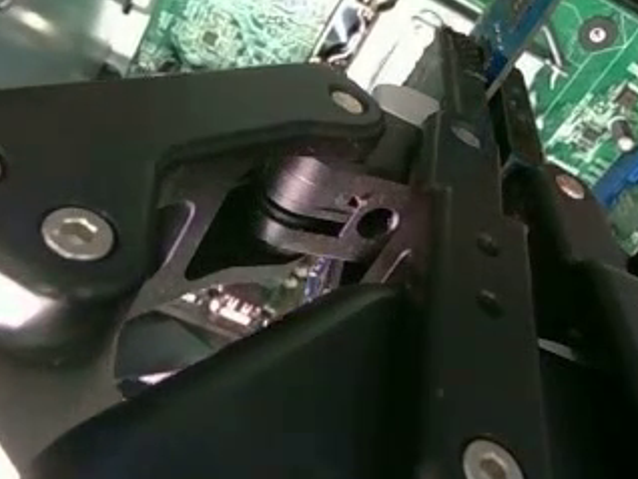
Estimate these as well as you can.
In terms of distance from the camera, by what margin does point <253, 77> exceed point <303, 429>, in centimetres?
Approx. 3.7 cm.
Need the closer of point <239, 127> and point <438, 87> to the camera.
Point <239, 127>.
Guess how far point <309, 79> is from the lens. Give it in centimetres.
Approx. 11.6 cm.
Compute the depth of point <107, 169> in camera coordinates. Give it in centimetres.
Approx. 8.4 cm.
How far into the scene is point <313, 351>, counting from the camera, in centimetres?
Approx. 8.1 cm.
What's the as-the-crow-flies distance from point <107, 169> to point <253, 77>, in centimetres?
Approx. 3.3 cm.
